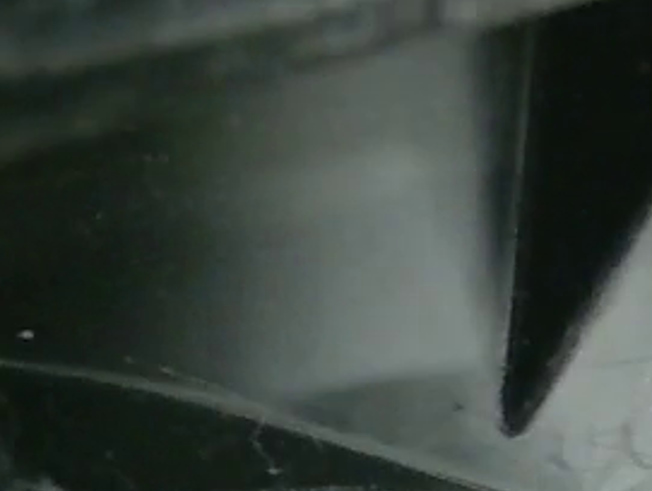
Operator: What's the depth of the point at (446, 338) in this frame?
1) 0.062 m
2) 0.038 m
Robot: 1) 0.062 m
Operator: Is the point at (537, 345) nearer than 0.03 m to the camera or not?
1) Yes
2) No
Robot: 2) No
Operator: Looking at this photo, what's the depth of the point at (511, 405)?
1) 0.068 m
2) 0.127 m
3) 0.036 m
Robot: 1) 0.068 m
Operator: Measure the straight-line distance from the point at (537, 345) to the point at (381, 186).
Robot: 0.018 m
Operator: Find the distance between the point at (448, 87) and the camera.
1) 0.081 m
2) 0.132 m
3) 0.050 m
4) 0.214 m
Robot: 3) 0.050 m
Operator: Check: the point at (258, 328) nearer than 0.03 m to camera?
1) No
2) Yes
Robot: 1) No
Operator: Checking: how far is the point at (239, 355) from the point at (511, 405)?
1) 0.023 m
2) 0.044 m
Robot: 1) 0.023 m
Operator: Distance between the point at (446, 338) and the point at (448, 87) please
Robot: 0.018 m
